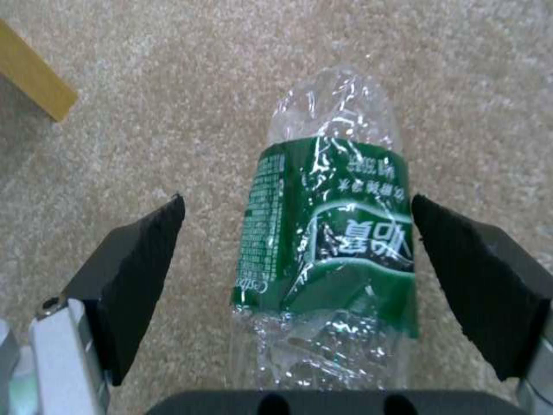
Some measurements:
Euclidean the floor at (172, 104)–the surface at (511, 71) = 222 mm
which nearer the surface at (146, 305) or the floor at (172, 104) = the surface at (146, 305)
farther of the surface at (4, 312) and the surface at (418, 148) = the surface at (4, 312)
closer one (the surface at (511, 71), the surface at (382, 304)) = the surface at (382, 304)
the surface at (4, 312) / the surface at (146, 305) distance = 167 mm
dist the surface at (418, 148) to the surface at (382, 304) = 86 mm
